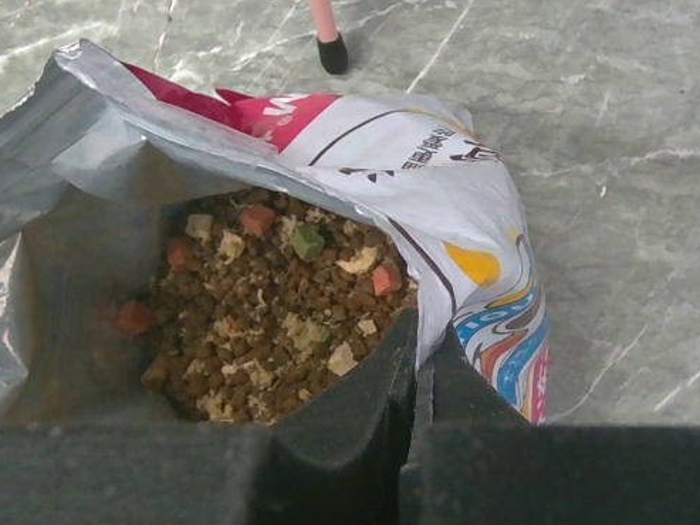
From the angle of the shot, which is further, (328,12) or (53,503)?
(328,12)

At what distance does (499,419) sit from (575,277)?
362 mm

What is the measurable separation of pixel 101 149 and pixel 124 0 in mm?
330

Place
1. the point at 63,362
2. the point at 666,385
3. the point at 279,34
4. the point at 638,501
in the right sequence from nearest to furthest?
the point at 638,501
the point at 63,362
the point at 666,385
the point at 279,34

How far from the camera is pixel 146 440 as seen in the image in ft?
0.117

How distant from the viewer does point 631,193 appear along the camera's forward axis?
1.347ft

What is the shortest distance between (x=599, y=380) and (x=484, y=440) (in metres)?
0.416

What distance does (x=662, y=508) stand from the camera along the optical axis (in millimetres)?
29

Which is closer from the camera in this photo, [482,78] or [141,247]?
[141,247]

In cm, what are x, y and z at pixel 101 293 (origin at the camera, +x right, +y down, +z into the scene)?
(-8.7, 1.1, 23.5)

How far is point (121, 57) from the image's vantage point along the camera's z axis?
0.475 m

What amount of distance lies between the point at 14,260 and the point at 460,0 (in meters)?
0.347

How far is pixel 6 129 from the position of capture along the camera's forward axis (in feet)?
0.625

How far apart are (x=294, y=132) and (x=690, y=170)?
335 mm

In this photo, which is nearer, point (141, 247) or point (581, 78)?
point (141, 247)

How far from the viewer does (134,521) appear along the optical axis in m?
0.033

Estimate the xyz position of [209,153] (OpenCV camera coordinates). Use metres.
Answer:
(-0.036, -0.028, 0.166)

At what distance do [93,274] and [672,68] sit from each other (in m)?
0.394

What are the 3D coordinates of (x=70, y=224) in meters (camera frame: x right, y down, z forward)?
(-0.092, -0.013, 0.221)

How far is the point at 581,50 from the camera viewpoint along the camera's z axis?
1.382ft

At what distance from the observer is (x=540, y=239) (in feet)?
1.375

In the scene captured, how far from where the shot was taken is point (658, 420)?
1.311ft

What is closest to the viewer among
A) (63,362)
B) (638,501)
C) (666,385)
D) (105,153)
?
(638,501)
